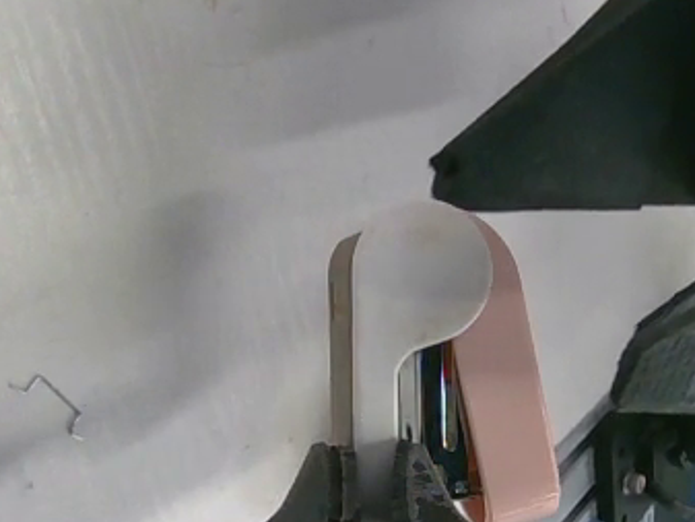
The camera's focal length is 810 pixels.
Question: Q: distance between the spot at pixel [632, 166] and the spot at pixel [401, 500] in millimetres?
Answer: Around 118 millimetres.

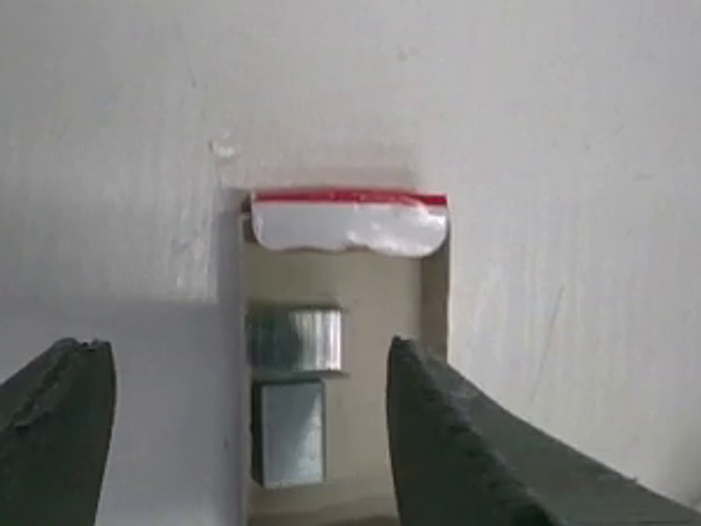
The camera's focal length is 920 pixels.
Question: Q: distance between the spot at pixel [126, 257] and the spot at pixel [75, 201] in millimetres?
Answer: Around 13 millimetres.

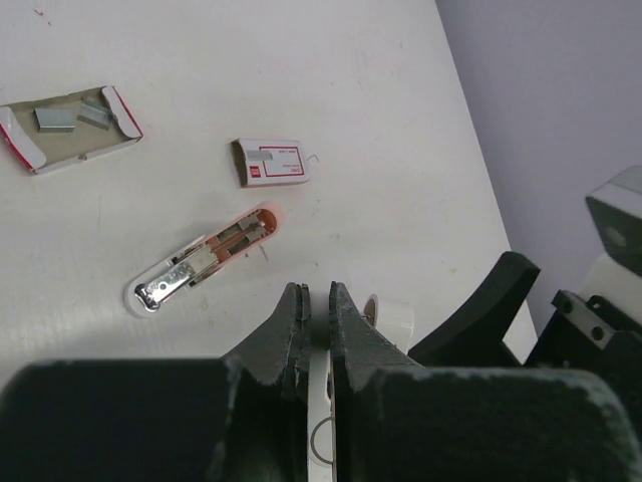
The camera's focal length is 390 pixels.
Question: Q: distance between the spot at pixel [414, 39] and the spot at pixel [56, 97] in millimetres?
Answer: Around 526 millimetres.

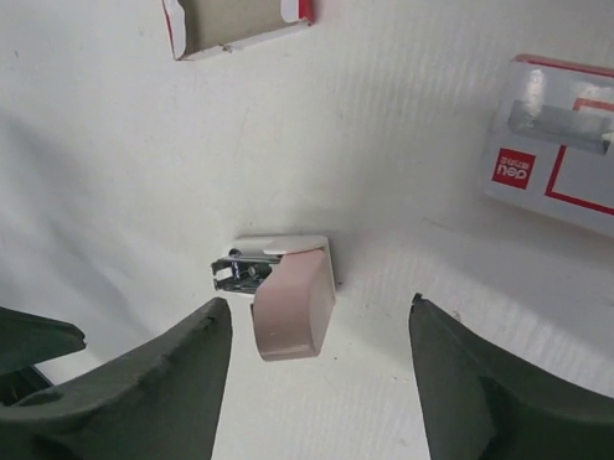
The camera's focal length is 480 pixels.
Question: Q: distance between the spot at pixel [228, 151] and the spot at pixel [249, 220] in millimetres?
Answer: Around 32 millimetres.

